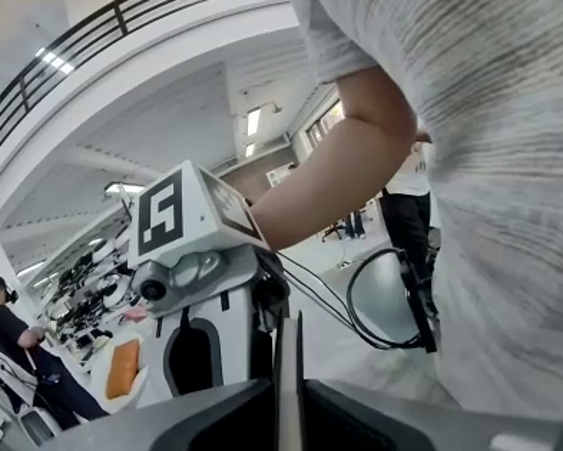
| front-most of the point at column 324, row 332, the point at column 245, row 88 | the point at column 324, row 332 |
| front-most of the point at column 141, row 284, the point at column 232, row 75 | the point at column 141, row 284 |
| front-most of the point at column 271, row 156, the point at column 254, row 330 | the point at column 254, row 330 |
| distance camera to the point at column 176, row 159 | 4.64 meters |
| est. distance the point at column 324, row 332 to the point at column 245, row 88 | 3.60 meters |
